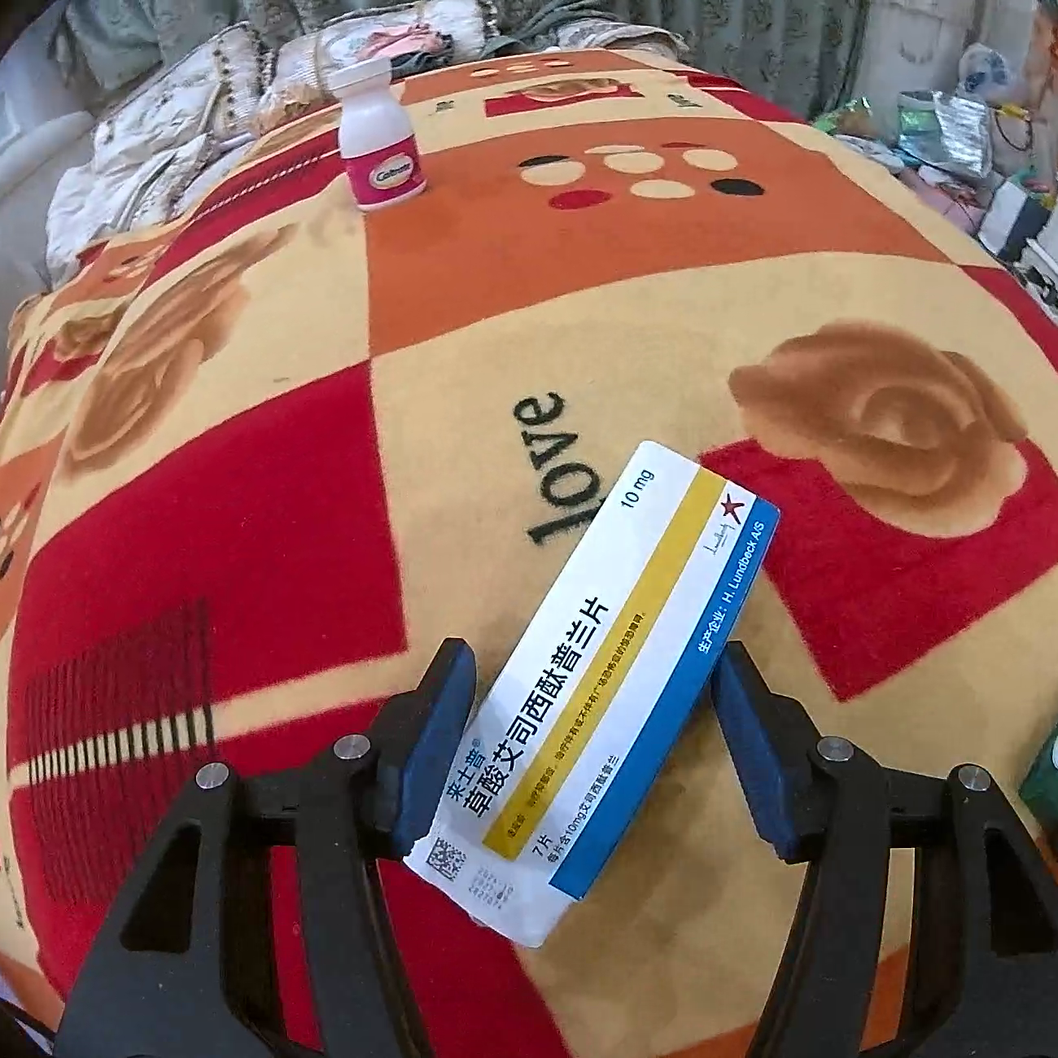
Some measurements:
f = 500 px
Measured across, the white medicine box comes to 4.1 cm.
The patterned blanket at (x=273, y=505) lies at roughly 15.3 cm from the camera.
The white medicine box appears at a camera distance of 10.6 cm.
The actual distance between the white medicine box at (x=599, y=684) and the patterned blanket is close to 13.1 cm.
